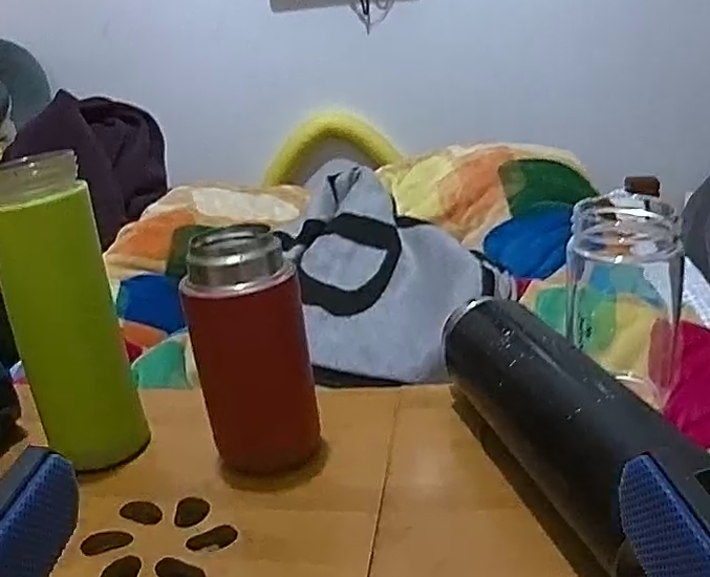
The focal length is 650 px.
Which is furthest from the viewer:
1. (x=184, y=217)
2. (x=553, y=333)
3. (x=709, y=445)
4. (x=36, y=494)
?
(x=184, y=217)

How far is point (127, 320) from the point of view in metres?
0.79

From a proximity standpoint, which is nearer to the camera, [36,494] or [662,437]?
[36,494]

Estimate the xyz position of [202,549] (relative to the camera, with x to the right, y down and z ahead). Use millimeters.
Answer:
(-72, 125, 289)

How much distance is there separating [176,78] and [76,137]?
880 mm

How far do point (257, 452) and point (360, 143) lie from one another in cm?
157.9

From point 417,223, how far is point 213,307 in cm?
44.5

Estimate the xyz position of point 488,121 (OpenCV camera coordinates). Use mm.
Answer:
(380, -474, 1781)

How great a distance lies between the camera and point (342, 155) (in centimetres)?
185.5

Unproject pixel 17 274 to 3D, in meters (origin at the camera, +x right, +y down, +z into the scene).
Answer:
(-0.181, -0.007, 0.315)

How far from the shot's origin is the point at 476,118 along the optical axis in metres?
1.78

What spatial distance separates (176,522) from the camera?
309mm

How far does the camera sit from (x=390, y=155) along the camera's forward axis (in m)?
1.84

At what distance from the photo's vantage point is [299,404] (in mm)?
337

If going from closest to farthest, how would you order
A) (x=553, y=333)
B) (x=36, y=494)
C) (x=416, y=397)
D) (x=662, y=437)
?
(x=36, y=494), (x=662, y=437), (x=553, y=333), (x=416, y=397)

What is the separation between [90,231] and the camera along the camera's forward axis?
33.3cm

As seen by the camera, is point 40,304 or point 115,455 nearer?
point 40,304

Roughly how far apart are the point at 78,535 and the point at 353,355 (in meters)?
0.30

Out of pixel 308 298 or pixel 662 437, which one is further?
pixel 308 298

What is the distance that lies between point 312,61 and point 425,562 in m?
1.69

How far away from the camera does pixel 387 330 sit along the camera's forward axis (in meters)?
0.57

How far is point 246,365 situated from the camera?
0.32 meters

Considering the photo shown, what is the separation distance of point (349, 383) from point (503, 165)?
0.59 m
